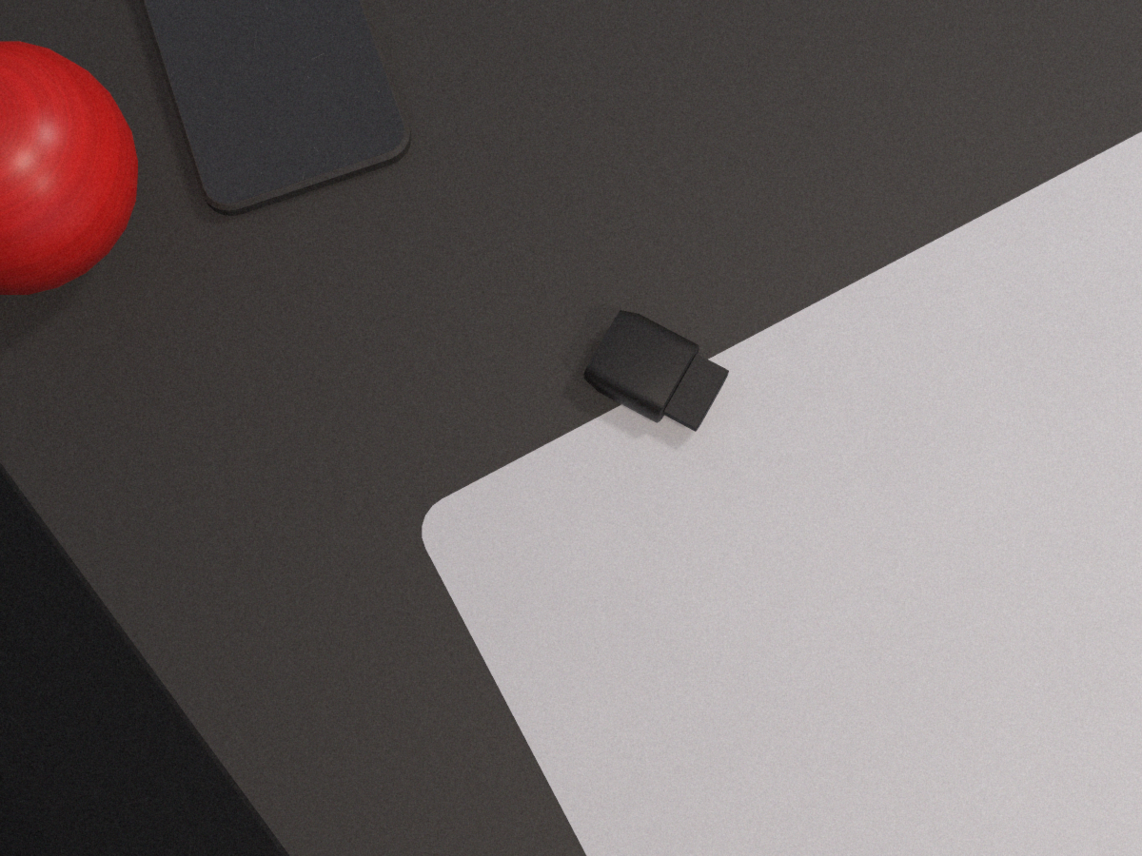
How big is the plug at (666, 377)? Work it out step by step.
Actual size ≈ 4.3 cm
Endpoints: (600, 342), (712, 402)
Size in the image = √((712 − 600)² + (402 − 342)²) = 127 px
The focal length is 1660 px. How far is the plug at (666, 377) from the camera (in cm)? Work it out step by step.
Depth = focal length × actual size / size in the image = 1660 × 4.3 / 127 = 56.2 cm
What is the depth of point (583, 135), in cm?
59.4
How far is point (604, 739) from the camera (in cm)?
54.0
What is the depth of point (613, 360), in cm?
55.8
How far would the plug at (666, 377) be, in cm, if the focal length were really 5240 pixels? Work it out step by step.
Depth = focal length × actual size / size in the image = 5240 × 4.3 / 127 = 177.4 cm
